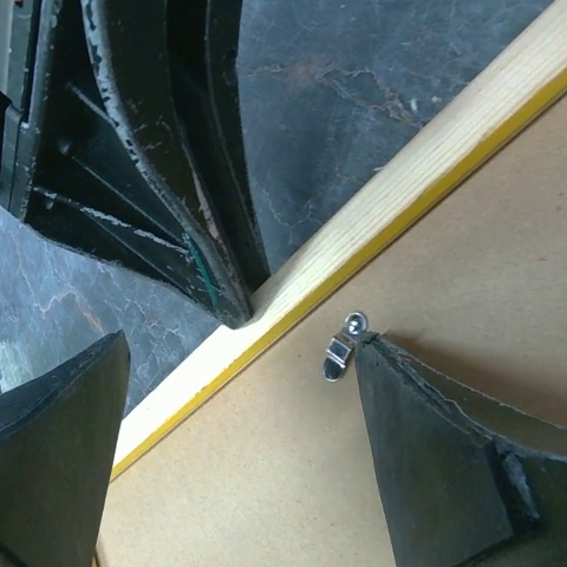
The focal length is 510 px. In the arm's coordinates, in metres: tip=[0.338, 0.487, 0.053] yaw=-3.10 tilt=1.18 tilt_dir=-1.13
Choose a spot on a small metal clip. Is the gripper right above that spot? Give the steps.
Small metal clip: at (351, 321)
Where the gripper would land: (304, 344)
Error right in the image ~ 0.018 m
Error up in the image ~ 0.007 m
Image right, in the arm's axes = (cos(yaw), sin(yaw)) = (cos(-3.10), sin(-3.10)) = (-0.999, -0.042)
Image up, in the arm's axes = (-sin(yaw), cos(yaw)) = (0.042, -0.999)
Move = error right * image right + error up * image up = 0.018 * (-0.999, -0.042) + 0.007 * (0.042, -0.999) = (-0.018, -0.008) m
New position = tip + move = (0.338, 0.487) + (-0.018, -0.008) = (0.320, 0.479) m
Distance to move = sqrt((-0.018)**2 + (-0.008)**2) = 0.01970 m
Lined up (within 0.02 m)? 0.01970 < 0.02, so yes
